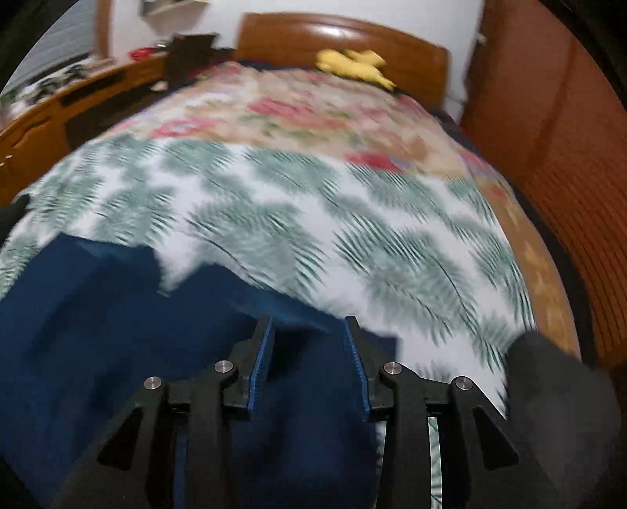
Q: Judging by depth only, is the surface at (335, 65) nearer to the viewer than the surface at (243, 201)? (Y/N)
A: N.
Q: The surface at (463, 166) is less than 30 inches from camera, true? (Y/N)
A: Y.
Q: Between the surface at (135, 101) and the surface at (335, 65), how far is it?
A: Roughly 51.3 inches.
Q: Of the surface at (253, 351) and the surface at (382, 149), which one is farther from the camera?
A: The surface at (382, 149) is farther.
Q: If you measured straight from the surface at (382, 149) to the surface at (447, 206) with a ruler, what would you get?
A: ~9.7 inches
